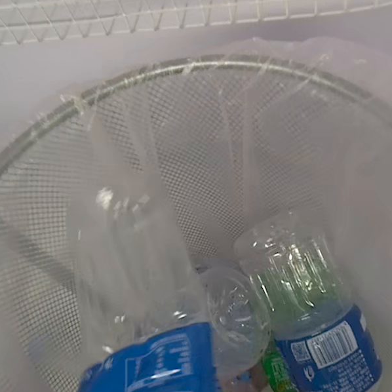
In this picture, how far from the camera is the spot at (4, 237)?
~25.4 cm
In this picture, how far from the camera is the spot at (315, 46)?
~22.5 cm
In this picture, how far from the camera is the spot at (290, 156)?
~27.0 cm
